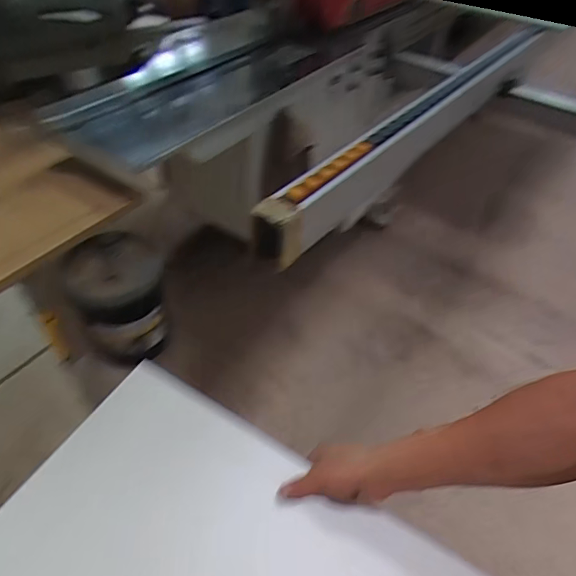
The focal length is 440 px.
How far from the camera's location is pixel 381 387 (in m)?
1.58

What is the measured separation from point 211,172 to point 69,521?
77.9 centimetres

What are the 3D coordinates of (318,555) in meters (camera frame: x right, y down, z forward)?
(0.036, 0.316, 0.525)

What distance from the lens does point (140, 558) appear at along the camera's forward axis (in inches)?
20.04

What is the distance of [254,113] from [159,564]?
28.97 inches

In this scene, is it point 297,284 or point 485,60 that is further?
point 297,284

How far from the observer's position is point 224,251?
1.75m

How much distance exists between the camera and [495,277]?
2013mm

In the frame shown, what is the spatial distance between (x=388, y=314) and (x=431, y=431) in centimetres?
132.0

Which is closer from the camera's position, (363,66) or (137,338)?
(363,66)

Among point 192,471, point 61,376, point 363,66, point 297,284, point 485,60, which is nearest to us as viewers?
point 192,471

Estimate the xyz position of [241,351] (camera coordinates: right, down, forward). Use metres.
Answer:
(-0.177, 0.242, 1.690)

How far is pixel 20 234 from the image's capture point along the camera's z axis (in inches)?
29.61

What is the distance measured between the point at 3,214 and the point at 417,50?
4.169ft

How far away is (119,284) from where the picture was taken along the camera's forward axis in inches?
53.72

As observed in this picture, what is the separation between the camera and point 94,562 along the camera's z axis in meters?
0.50

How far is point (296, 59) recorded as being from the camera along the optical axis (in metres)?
0.98

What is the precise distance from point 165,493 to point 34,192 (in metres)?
0.54

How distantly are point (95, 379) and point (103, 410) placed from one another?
943 mm

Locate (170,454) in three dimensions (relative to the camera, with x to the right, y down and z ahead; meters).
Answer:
(-0.153, 0.217, 0.580)

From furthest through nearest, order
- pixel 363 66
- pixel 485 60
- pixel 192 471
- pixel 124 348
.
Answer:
pixel 124 348 → pixel 363 66 → pixel 485 60 → pixel 192 471

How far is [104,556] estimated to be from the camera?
0.51 metres

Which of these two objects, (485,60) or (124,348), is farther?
(124,348)
